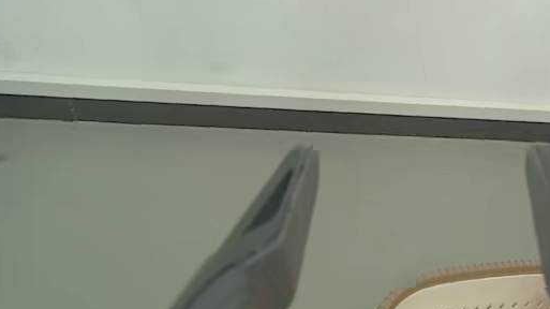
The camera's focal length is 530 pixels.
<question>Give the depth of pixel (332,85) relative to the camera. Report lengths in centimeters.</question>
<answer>68.3 cm</answer>
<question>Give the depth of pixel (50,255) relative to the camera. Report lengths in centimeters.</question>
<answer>61.4 cm</answer>
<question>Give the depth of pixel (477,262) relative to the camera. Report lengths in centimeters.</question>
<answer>58.2 cm</answer>
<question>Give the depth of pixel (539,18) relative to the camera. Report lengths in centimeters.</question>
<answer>58.6 cm</answer>
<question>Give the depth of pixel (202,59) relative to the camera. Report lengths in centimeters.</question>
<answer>67.1 cm</answer>
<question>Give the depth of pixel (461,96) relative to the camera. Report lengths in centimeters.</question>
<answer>68.0 cm</answer>
